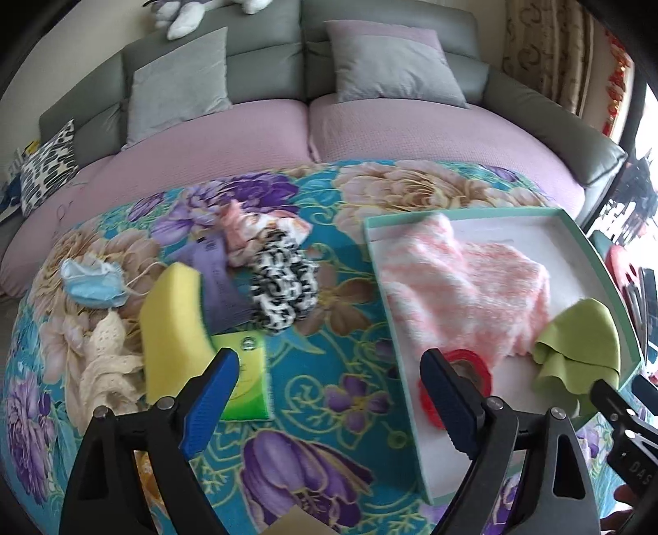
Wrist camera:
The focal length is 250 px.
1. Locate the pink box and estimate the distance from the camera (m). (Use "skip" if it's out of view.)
skip
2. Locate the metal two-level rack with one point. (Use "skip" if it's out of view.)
skip
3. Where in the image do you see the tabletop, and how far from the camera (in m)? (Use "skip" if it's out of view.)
<329, 395>, 0.165 m
